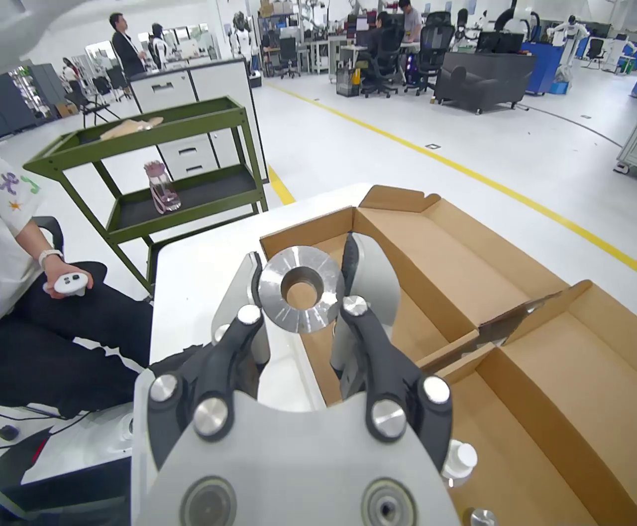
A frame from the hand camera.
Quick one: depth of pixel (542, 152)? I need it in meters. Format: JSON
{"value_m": 1.87}
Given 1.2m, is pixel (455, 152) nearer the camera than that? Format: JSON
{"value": false}
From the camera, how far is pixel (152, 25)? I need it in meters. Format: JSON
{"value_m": 4.26}
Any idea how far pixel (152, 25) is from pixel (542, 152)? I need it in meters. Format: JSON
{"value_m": 6.61}
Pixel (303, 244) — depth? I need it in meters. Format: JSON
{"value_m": 0.51}
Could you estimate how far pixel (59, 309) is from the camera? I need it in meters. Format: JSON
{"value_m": 0.54}
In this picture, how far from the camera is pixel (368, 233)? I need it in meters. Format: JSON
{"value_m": 0.48}
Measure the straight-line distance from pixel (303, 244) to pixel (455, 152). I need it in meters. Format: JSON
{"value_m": 2.17}
